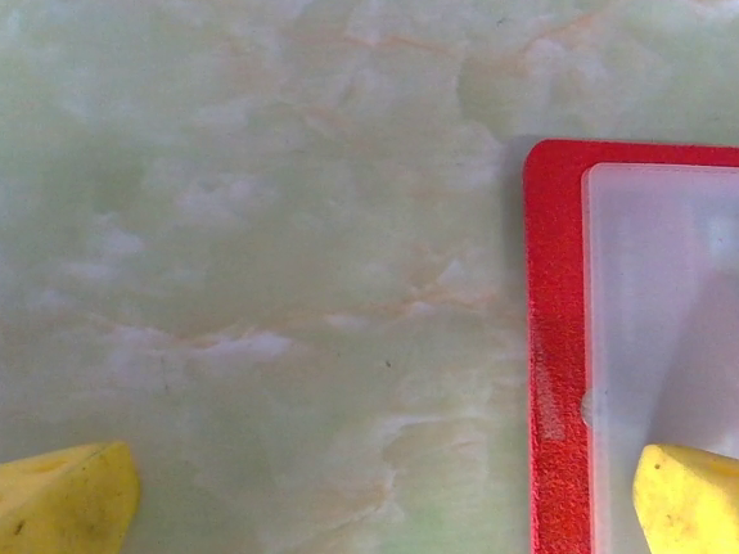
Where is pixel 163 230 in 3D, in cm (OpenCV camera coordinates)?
(-4.2, -0.9, 10.3)

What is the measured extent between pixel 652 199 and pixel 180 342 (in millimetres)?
104

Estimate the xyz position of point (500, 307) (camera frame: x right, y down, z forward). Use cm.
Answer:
(2.7, 0.6, 10.5)

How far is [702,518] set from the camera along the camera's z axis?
0.246 ft

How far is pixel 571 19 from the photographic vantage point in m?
0.115

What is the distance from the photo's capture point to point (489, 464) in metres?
0.100

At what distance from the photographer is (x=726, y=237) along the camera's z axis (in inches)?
4.31

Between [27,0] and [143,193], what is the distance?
0.050 metres

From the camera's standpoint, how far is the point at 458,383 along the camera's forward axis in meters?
0.102

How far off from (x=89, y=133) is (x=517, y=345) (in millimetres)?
99

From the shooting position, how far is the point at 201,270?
0.335ft

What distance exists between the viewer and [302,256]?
0.340 feet

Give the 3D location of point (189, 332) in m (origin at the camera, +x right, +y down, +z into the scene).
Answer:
(-0.036, 0.011, 0.100)

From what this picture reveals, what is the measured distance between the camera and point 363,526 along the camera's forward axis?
97 mm

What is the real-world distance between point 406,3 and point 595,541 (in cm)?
12.1

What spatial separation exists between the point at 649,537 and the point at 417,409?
0.047 m

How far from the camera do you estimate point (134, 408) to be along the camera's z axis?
0.098m

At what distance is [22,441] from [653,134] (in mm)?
146
